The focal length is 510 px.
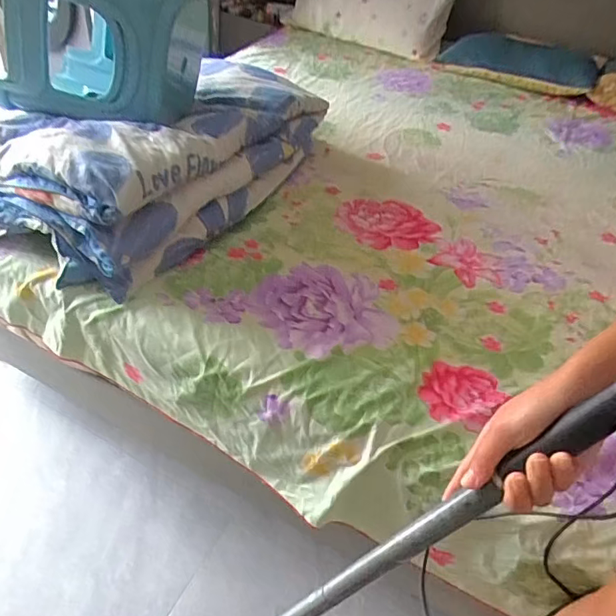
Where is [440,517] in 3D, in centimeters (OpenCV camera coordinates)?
(11.2, 17.8, 43.1)

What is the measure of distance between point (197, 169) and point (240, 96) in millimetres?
346

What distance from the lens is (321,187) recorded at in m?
1.202

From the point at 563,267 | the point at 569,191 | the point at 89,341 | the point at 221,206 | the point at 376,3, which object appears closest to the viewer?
the point at 89,341

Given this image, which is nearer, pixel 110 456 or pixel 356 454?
pixel 356 454

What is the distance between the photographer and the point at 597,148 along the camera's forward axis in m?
1.544

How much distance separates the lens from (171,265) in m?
0.898

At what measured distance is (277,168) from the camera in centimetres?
114.9

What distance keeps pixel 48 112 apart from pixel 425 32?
1422 mm

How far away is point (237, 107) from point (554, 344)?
0.781 m

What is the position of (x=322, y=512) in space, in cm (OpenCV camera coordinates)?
(2.2, 31.6, 77.4)

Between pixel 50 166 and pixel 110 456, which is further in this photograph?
pixel 110 456

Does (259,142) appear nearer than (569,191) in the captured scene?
Yes

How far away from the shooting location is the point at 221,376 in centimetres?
78.1

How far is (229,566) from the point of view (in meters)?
0.991

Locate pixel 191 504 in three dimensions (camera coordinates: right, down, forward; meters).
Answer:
(-0.254, 0.430, 1.082)

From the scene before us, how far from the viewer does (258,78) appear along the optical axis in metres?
1.211

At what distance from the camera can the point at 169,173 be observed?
85.5 centimetres

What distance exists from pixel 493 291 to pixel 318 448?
0.478 m

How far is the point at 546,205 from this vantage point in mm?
1249

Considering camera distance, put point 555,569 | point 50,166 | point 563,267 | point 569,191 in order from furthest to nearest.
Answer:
point 569,191 > point 563,267 > point 50,166 > point 555,569

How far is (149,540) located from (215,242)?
62.2cm

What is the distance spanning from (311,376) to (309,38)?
1.648 metres
